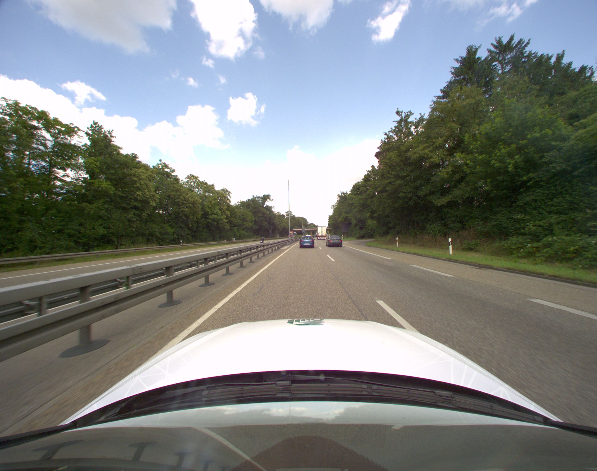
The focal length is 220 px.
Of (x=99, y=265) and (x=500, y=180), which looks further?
(x=99, y=265)

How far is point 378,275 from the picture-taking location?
835 centimetres

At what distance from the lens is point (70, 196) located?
2030cm

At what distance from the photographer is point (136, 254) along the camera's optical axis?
22.6m

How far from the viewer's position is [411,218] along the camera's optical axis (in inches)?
1000

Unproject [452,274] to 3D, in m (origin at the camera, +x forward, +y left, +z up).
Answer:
(8.50, -5.68, -1.50)

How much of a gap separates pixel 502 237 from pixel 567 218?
350 centimetres

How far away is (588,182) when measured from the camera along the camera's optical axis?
977cm

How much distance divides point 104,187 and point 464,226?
103 ft

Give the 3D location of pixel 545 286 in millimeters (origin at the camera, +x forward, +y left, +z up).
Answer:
(6360, -6910, -1469)

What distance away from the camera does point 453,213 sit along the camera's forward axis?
710 inches

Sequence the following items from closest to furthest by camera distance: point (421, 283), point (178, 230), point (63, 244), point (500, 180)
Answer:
1. point (421, 283)
2. point (500, 180)
3. point (63, 244)
4. point (178, 230)

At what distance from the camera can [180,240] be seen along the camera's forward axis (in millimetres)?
35447

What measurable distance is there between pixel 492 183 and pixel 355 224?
4167 cm

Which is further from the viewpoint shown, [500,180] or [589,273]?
[500,180]

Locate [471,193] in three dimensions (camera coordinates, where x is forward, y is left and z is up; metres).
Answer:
(15.38, -11.59, 2.74)

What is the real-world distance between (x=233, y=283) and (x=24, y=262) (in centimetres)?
1588

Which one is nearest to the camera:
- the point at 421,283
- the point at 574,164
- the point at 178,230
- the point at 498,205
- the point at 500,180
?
the point at 421,283

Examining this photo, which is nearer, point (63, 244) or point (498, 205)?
point (498, 205)

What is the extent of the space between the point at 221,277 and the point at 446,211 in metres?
19.4

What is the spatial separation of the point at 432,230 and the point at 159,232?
32956 mm

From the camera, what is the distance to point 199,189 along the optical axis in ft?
176

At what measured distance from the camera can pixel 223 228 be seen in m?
50.4
